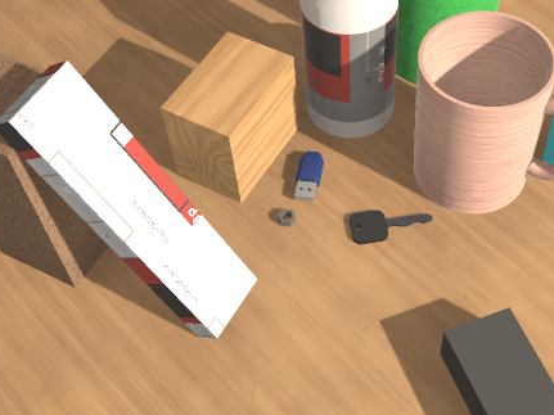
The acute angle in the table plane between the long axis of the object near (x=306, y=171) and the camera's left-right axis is 79 degrees.
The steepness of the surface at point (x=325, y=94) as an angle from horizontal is 90 degrees.
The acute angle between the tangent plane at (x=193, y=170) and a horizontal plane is 90 degrees.
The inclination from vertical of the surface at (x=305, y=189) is 88 degrees.
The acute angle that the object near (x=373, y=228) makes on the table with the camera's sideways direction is 7 degrees.
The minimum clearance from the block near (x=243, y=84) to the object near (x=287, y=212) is 3 centimeters.
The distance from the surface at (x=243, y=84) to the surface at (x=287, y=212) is 8 centimeters.
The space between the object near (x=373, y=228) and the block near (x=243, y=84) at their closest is 7 centimeters.
